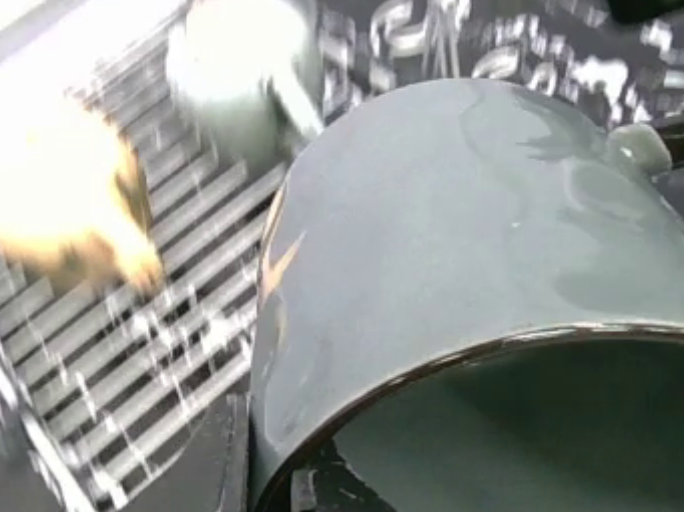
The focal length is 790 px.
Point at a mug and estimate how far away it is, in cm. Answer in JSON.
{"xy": [245, 59], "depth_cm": 44.7}
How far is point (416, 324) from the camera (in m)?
0.102
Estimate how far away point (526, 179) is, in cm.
12.0
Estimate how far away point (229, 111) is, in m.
0.459
